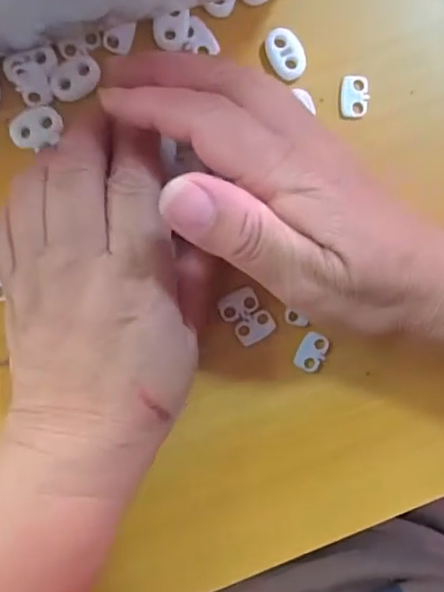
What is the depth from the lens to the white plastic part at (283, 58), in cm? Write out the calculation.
Edge pixels: (270, 30), (299, 78)
True size across the view ≈ 2.5 cm
Size in the image = √((299 - 270)² + (78 - 30)²) = 56 px
Focal length ≈ 570 px
Depth = focal length · true size / size in the image = 570 · 2.5 / 56 = 25.4 cm
